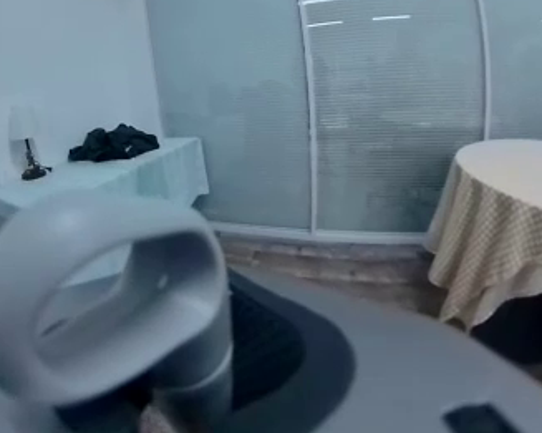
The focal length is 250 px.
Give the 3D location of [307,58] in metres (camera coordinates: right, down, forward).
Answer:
(0.255, -0.886, 1.282)

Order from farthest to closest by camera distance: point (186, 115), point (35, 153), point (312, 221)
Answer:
point (312, 221) → point (186, 115) → point (35, 153)

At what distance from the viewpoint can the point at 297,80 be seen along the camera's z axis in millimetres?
1361

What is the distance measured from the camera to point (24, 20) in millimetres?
596

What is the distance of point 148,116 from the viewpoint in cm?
158.3

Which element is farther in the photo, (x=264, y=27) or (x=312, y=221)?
(x=312, y=221)

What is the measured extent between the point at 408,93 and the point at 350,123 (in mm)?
382

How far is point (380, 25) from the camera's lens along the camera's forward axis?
1.130 meters

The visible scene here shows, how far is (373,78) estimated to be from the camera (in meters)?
1.294

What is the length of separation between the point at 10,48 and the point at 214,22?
48.27 inches

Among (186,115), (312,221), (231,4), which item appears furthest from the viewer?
(312,221)

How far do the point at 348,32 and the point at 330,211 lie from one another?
3.705ft

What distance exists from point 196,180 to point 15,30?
143.8 centimetres

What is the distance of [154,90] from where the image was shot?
4.853 feet

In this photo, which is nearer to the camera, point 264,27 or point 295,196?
point 264,27

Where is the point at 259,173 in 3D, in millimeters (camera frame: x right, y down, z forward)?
(-74, -289, 1713)

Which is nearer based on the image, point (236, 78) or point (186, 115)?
point (236, 78)

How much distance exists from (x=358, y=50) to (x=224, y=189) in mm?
1284

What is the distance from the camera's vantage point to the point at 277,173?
169.1 centimetres

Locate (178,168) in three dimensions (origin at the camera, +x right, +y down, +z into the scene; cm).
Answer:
(-54.6, -27.0, 139.8)

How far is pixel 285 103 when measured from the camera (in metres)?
1.445

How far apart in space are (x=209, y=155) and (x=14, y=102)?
1.283 metres

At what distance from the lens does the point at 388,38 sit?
1.163 m
